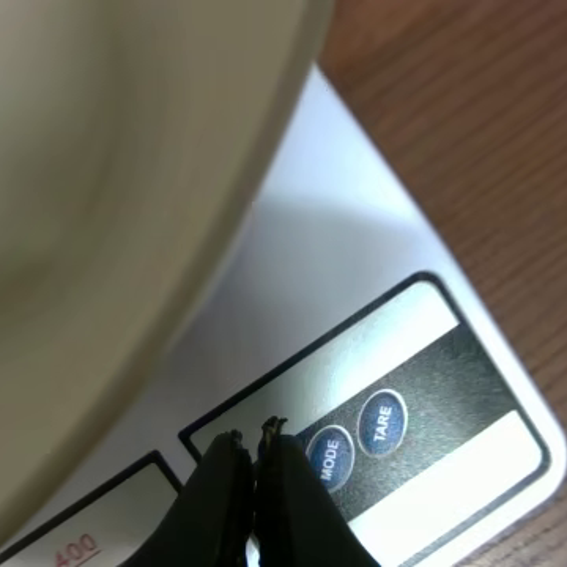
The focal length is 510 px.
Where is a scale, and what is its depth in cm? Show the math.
Location: (340, 337)
Opposite edges: (181, 334), (493, 536)
Apparent size = √((493 − 181)² + (536 − 334)²) = 372 px
Real size ≈ 8.6 cm
Distance from the camera = focal length × real size / apparent size = 510 × 8.6 / 372 = 11.8 cm
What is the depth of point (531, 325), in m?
0.133
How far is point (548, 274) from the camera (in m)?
0.134
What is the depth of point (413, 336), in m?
0.115
